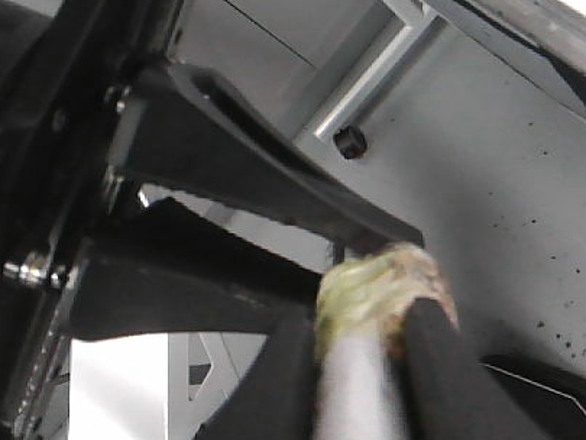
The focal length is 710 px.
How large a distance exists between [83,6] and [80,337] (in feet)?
0.250

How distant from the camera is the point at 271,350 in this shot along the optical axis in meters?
0.097

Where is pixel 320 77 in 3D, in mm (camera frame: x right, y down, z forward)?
(52, -272, 1336)

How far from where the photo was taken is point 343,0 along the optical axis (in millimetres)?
1211

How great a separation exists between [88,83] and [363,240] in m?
0.068

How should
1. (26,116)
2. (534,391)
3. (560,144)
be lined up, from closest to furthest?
(26,116)
(534,391)
(560,144)

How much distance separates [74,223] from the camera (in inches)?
6.22

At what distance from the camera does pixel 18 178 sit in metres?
0.147

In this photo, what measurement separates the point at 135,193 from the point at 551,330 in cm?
98.9

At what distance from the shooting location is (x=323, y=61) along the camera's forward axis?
1.306 metres

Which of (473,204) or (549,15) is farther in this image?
(473,204)

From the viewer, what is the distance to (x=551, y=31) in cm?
25.9

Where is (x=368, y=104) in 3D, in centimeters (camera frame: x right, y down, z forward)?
(14.7, -22.5, 136.9)

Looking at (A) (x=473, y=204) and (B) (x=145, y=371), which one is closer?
(B) (x=145, y=371)

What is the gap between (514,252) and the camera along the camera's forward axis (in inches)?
43.93

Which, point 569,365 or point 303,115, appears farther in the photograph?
point 303,115

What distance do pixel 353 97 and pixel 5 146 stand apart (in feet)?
4.041

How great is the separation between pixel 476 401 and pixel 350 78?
130.8 centimetres

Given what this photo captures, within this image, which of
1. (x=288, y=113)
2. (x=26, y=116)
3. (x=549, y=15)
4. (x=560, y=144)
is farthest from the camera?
(x=288, y=113)

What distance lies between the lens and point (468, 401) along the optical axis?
3.23 inches

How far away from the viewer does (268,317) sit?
0.168 meters

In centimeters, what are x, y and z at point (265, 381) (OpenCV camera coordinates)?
(-0.3, 2.0, 9.0)

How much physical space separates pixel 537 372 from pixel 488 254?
0.209m
